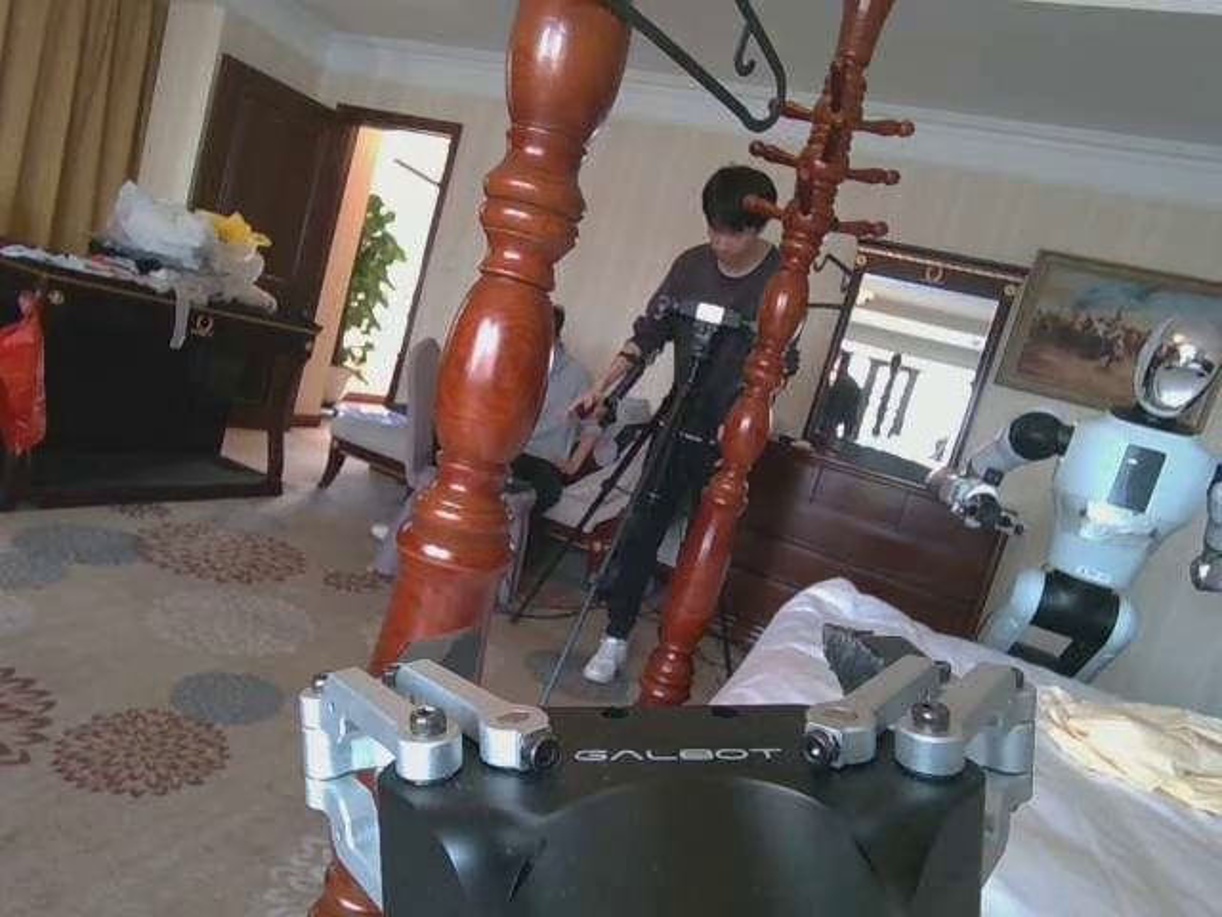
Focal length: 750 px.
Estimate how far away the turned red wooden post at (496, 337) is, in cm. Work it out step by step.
True size ~ 6.9 cm
Edge pixels: (453, 328), (549, 350)
Size in the image = sqrt((549 - 453)**2 + (350 - 328)**2) = 98 px
Depth = focal length * true size / size in the image = 750 * 6.9 / 98 = 52.8 cm
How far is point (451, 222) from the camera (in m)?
4.38
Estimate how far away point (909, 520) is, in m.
3.07
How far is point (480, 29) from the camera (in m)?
3.94
